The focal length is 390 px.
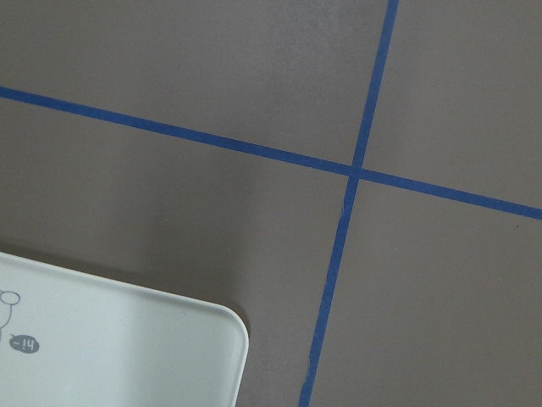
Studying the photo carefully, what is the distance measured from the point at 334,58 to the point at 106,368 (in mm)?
366

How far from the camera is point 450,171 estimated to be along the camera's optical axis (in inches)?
14.83

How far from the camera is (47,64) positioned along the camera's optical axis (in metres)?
0.377

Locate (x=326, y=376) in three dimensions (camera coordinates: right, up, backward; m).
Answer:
(0.052, -0.165, -0.370)

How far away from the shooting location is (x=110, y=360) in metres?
0.366

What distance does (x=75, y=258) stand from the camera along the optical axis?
1.217ft

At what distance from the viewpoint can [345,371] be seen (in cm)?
37.0

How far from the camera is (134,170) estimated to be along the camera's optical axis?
37.4 cm

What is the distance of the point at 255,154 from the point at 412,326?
22.2 cm

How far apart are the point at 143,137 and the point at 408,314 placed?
30.4 centimetres

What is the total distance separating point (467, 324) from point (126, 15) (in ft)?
1.455

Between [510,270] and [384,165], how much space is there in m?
0.158

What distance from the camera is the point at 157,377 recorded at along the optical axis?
36.6cm

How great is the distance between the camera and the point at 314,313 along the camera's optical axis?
1.220 feet

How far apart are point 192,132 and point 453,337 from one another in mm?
317

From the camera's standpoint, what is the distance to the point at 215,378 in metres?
0.366

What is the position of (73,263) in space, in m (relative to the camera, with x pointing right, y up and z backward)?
(-0.188, -0.058, -0.370)

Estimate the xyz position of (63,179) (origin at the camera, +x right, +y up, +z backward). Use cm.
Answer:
(-19.8, 2.2, -37.3)
